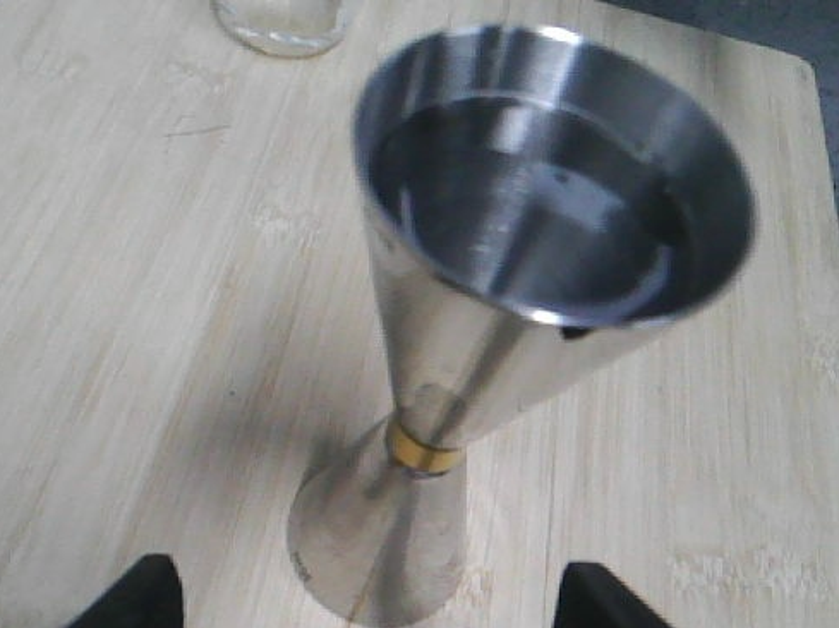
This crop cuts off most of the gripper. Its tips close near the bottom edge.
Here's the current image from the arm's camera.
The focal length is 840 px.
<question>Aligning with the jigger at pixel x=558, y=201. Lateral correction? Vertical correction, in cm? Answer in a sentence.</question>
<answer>Pointing the fingers straight at the jigger at pixel x=558, y=201 calls for a shift of 2.6 cm to the right and 5.3 cm up.</answer>
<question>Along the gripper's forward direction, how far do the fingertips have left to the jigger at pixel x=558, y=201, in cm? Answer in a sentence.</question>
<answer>Along the tool axis, the jigger at pixel x=558, y=201 sits beyond the tool tip by 2.0 cm.</answer>
